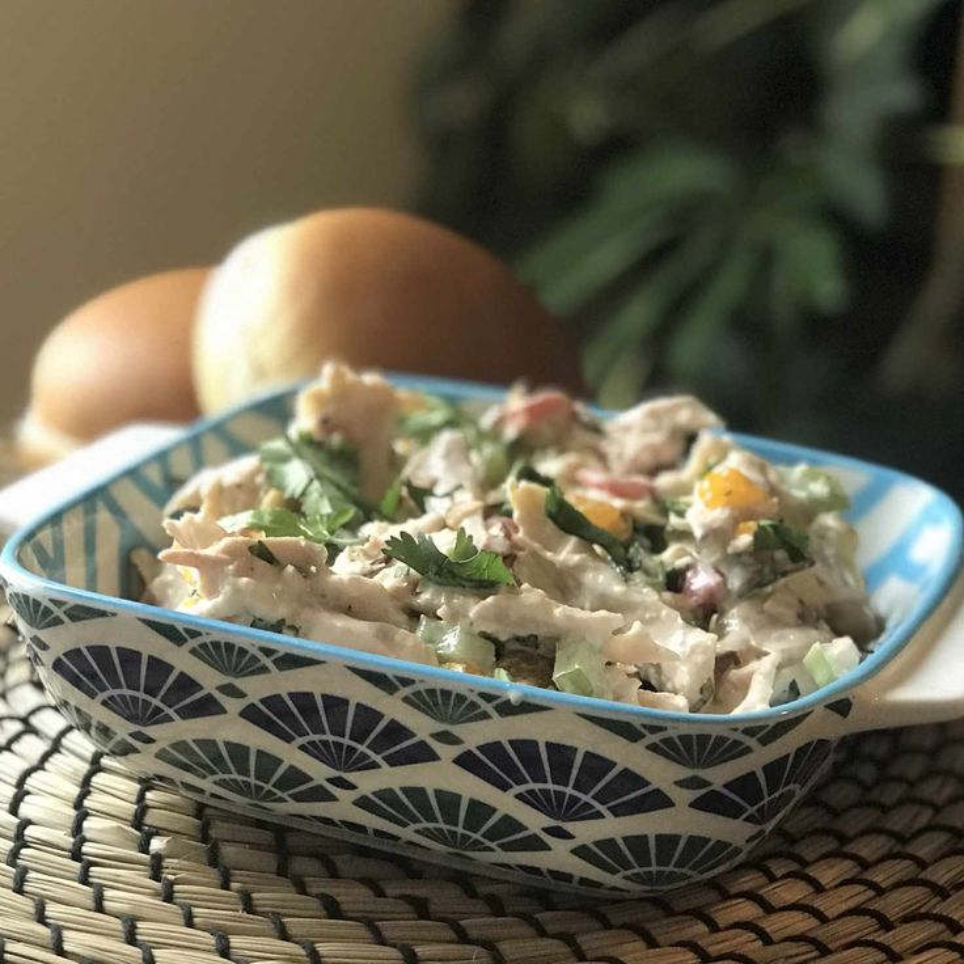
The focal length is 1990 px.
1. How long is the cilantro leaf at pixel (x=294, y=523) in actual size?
about 25 millimeters
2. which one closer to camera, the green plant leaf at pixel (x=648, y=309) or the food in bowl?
the food in bowl
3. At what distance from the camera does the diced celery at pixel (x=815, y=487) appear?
about 419 millimeters
